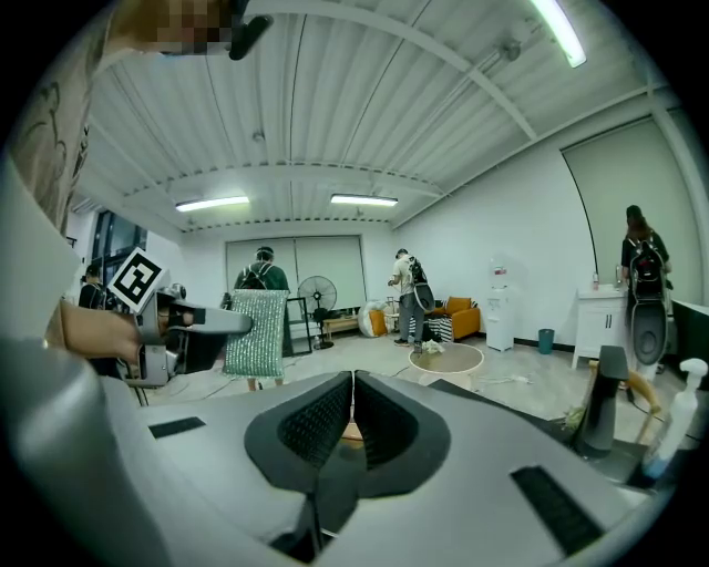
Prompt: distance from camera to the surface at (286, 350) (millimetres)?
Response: Roughly 2895 millimetres from the viewpoint.

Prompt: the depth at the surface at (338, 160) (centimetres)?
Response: Depth: 202.2 centimetres.

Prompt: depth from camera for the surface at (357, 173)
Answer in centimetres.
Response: About 227.1 centimetres.

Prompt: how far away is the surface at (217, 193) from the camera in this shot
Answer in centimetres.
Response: Its depth is about 198.3 centimetres.

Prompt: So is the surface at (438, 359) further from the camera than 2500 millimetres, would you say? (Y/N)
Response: N

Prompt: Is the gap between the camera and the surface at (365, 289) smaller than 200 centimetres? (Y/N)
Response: N

